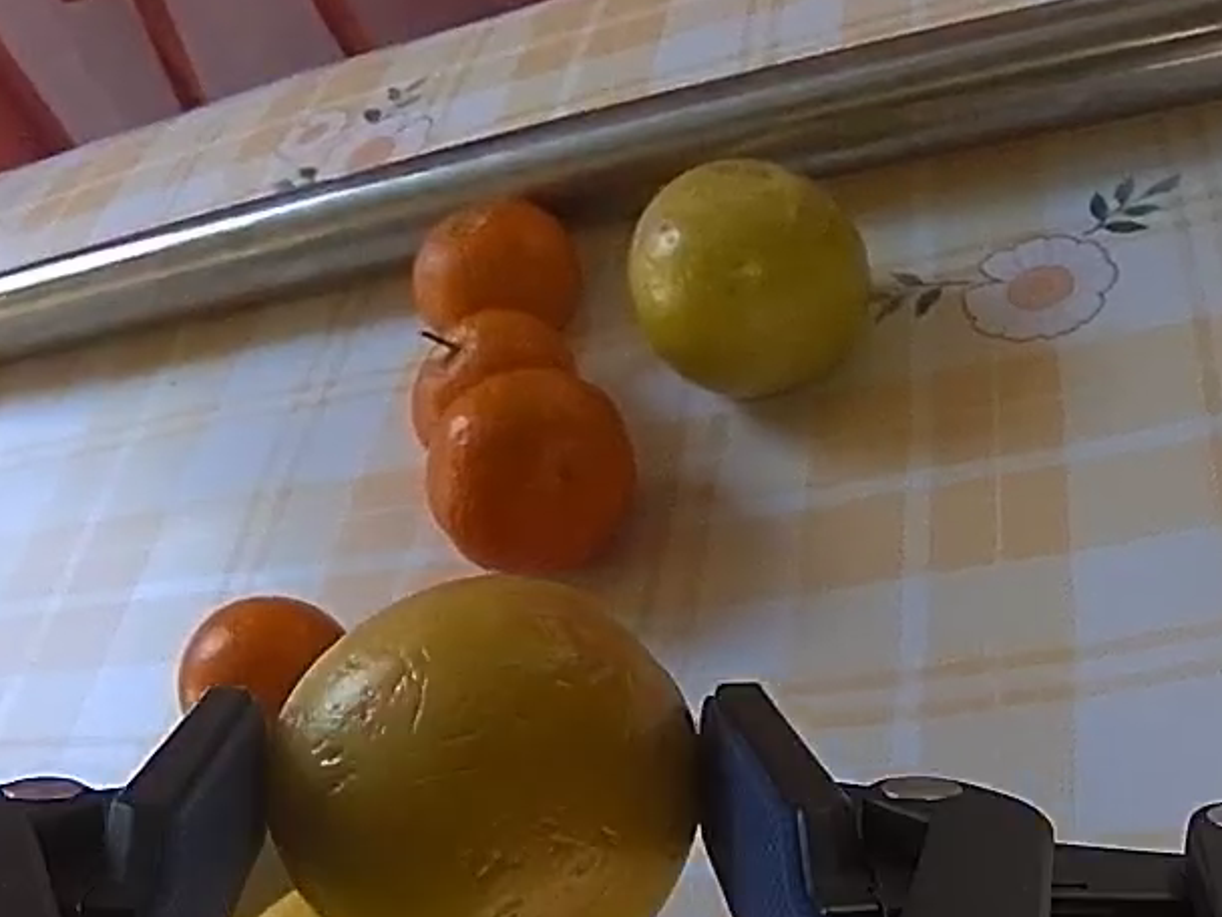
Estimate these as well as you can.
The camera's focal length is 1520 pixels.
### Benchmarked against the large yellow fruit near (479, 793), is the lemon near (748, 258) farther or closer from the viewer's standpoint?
farther

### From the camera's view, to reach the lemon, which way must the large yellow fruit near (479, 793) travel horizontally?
right

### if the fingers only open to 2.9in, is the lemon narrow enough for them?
yep

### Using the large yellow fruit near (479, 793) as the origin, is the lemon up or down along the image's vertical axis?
up

